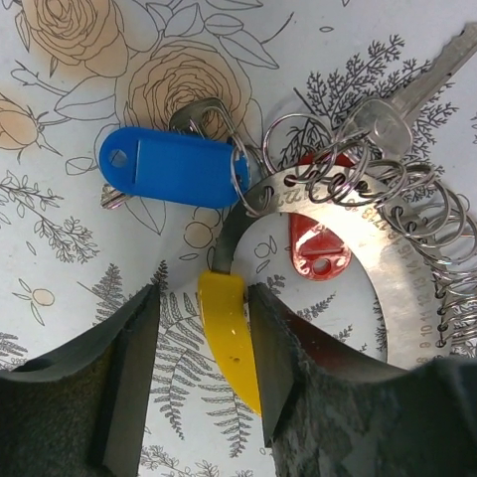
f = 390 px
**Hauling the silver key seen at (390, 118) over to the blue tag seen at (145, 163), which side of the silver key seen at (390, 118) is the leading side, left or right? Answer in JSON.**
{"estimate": "left"}

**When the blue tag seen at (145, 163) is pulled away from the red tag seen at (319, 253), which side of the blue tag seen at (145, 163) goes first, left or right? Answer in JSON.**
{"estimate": "left"}

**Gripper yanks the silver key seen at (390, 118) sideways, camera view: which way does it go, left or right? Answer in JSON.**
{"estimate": "left"}

